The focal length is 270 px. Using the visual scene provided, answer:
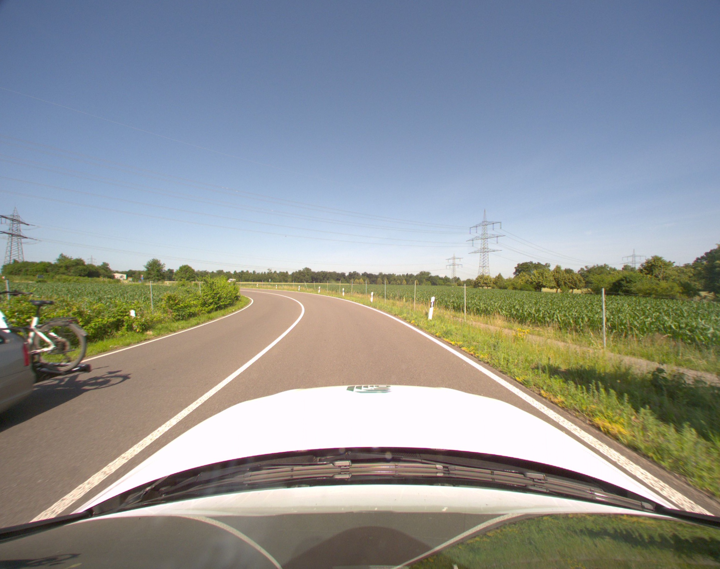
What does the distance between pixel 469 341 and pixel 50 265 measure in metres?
120

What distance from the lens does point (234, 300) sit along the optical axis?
22.8 m

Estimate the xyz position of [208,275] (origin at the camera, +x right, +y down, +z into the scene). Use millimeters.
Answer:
(-10254, -492, 17656)

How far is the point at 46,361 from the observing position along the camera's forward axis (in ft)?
11.4

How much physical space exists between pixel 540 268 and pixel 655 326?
69.7 m

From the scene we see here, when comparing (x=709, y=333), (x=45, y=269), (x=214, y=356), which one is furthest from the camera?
(x=45, y=269)

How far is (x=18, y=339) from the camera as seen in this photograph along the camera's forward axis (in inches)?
128

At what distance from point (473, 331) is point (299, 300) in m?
21.5

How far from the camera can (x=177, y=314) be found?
12.9 m

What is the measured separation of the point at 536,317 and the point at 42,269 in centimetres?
12015

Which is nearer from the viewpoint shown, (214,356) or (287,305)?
(214,356)

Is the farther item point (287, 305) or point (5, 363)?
point (287, 305)

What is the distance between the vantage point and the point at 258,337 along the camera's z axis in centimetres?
821

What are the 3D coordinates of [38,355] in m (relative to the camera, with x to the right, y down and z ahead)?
(-4.09, 0.89, 3.37)

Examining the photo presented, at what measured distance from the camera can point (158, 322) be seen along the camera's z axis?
38.5 ft

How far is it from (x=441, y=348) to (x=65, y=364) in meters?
6.50

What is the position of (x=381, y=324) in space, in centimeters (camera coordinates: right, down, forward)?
(64, 154, 1019)

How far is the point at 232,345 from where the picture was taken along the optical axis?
7.34 meters

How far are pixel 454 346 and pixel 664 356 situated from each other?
7.69m

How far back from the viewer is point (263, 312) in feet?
55.1

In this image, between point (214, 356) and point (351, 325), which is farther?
point (351, 325)

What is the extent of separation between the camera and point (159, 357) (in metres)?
6.29

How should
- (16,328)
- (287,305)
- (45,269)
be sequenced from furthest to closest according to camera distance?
(45,269) → (287,305) → (16,328)
